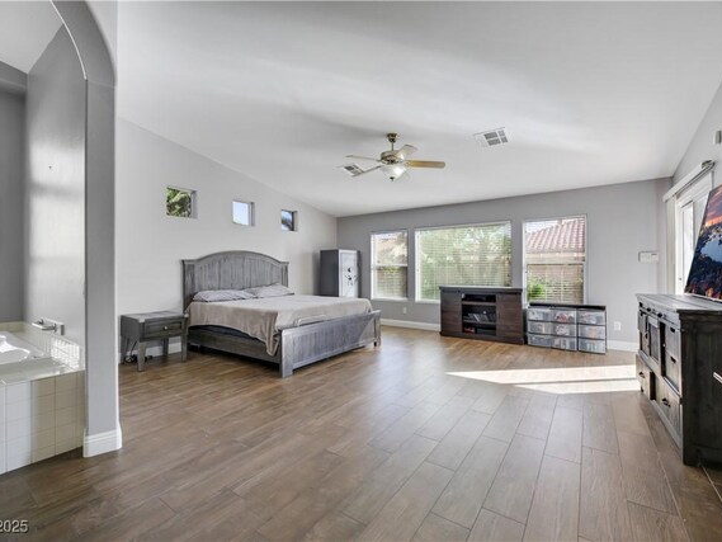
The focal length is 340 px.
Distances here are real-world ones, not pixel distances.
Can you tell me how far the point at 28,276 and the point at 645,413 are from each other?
6.04 metres

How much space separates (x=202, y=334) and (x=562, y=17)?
5148mm

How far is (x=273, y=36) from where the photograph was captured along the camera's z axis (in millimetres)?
2670

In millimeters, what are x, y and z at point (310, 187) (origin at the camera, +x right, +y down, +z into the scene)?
(-934, -1542, 6306)

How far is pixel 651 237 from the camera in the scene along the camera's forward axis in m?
4.82

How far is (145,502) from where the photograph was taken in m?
1.77

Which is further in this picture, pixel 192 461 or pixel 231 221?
pixel 231 221

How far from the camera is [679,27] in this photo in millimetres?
2262

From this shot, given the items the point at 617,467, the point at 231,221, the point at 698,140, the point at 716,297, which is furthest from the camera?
the point at 231,221

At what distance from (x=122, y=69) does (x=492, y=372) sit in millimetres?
5066

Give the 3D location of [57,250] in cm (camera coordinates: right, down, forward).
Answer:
(-256, -17, 290)

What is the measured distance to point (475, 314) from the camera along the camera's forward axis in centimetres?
603

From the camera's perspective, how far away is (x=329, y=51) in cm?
274

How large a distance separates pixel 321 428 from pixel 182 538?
1192 millimetres

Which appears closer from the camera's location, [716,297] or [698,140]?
[716,297]

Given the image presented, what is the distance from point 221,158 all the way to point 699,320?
586cm

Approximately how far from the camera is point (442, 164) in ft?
12.5

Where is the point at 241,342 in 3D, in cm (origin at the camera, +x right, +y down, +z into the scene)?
(-153, 91, 439)

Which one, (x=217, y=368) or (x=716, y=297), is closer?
(x=716, y=297)

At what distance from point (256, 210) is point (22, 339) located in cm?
363

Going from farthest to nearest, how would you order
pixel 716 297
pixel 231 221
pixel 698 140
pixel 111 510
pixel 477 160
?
1. pixel 231 221
2. pixel 477 160
3. pixel 698 140
4. pixel 716 297
5. pixel 111 510

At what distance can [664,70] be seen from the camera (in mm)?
2666

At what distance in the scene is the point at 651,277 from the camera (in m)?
4.84
